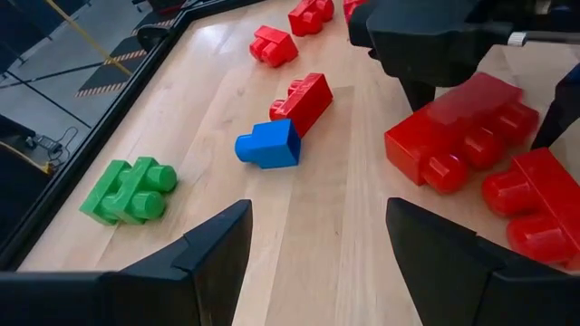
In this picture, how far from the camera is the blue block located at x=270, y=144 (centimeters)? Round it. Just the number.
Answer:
26
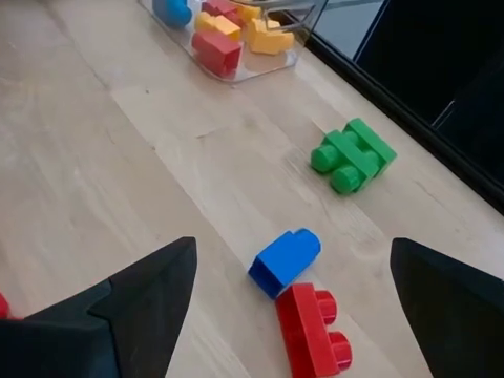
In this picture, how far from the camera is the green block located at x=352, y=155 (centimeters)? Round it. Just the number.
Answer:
35
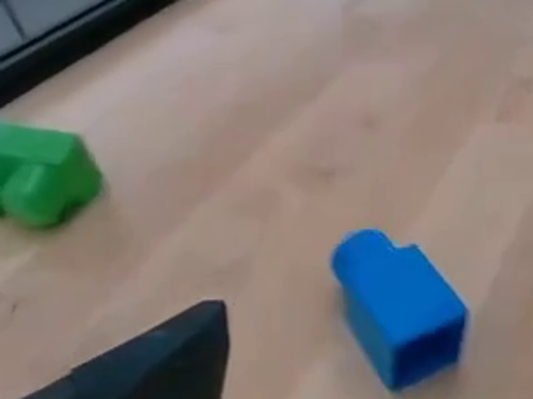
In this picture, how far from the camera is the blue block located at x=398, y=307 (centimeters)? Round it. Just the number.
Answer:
21
